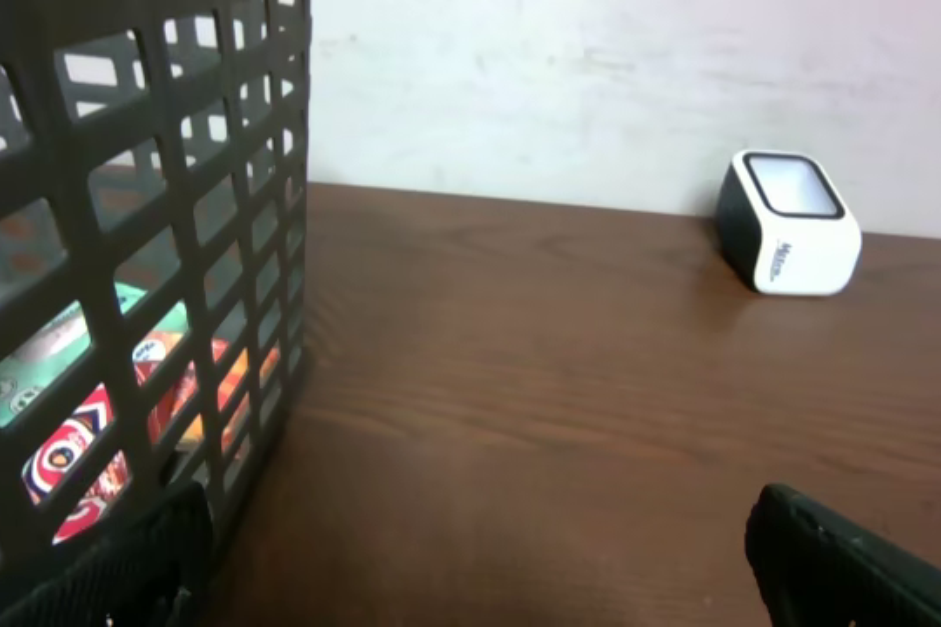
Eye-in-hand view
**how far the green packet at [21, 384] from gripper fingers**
approx 26.2 cm

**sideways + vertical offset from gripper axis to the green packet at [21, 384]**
20.8 cm left, 7.0 cm down

